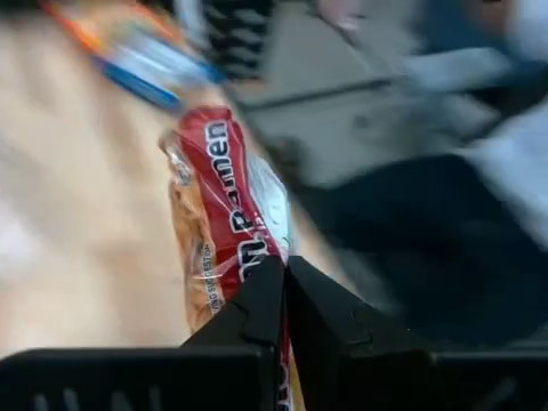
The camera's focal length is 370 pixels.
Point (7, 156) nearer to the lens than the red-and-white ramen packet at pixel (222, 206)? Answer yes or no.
no

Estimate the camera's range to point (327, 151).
201.5 centimeters or so.

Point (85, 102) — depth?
Point (85, 102) sits about 47.5 centimeters away.

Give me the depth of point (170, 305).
I'd say 35.5 centimeters.

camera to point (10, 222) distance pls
Somewhere near 35.8 centimeters.

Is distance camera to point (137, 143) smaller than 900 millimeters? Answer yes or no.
yes

